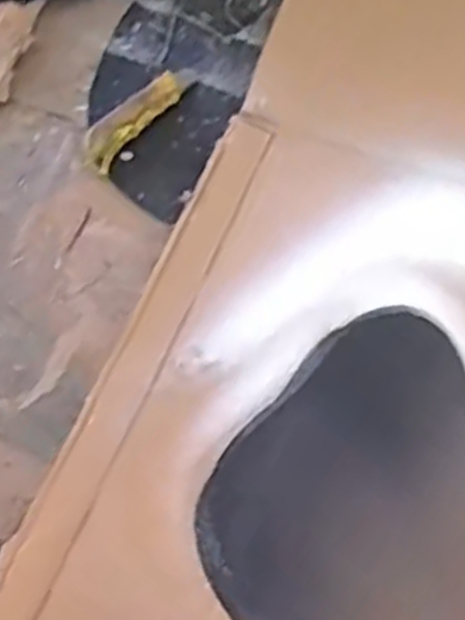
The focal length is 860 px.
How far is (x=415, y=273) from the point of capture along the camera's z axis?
0.769 m

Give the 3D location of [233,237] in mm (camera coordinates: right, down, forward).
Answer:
(0, -66, 777)

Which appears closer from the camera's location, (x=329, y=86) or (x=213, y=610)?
(x=213, y=610)

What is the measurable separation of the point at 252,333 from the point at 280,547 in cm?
18.0

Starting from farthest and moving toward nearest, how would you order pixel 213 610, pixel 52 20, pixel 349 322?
1. pixel 52 20
2. pixel 349 322
3. pixel 213 610

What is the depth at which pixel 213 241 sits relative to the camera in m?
0.774

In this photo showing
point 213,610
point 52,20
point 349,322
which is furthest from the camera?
point 52,20

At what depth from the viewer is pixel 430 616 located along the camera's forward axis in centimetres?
66.6

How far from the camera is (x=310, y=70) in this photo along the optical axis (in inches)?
32.31

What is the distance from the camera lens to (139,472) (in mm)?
704

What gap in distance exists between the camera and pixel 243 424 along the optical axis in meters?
0.719

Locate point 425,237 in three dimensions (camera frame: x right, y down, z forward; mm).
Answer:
(173, -66, 782)

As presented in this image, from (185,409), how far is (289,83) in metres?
0.331

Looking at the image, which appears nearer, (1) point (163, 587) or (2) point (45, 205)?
(1) point (163, 587)

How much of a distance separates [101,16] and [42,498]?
19.66 inches

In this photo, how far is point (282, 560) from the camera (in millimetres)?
677

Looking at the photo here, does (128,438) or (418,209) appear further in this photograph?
(418,209)

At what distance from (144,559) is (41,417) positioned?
14.6cm

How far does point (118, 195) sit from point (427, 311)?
29.9 centimetres

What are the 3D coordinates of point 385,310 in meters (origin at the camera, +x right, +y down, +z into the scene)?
(0.131, 0.000, 0.744)

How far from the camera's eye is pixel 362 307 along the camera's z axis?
0.759 m

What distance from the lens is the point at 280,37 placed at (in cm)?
83.3

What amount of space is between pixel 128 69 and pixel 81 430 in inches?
15.10
